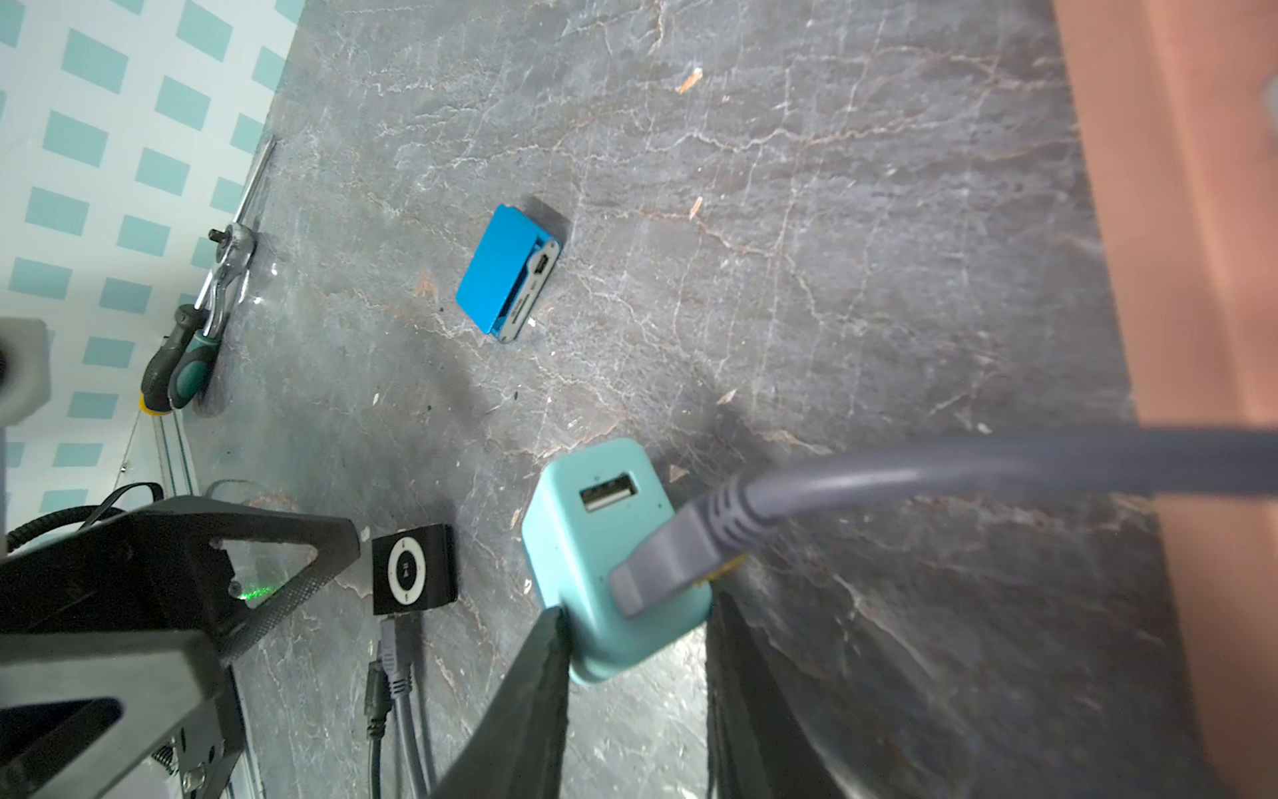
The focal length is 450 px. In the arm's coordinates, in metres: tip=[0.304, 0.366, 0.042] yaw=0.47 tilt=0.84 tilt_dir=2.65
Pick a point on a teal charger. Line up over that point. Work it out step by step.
Teal charger: at (601, 503)
Where the gripper would land: (631, 642)
Offset right in the picture ~ -0.005 m
Offset up in the picture ~ 0.027 m
Picture right, in the arm's axes = (cos(yaw), sin(yaw)) = (cos(0.47), sin(0.47)) = (0.892, 0.453)
Picture up, in the arm's axes = (-sin(yaw), cos(yaw)) = (-0.453, 0.892)
Move = offset right * picture right + offset up * picture up = -0.005 * (0.892, 0.453) + 0.027 * (-0.453, 0.892) = (-0.017, 0.022) m
New position = tip + move = (0.304, 0.366) + (-0.017, 0.022) = (0.287, 0.388) m
Distance to move = sqrt((-0.017)**2 + 0.022**2) = 0.028 m
Lined up before moving (within 0.02 m)? 0.028 >= 0.02, so no
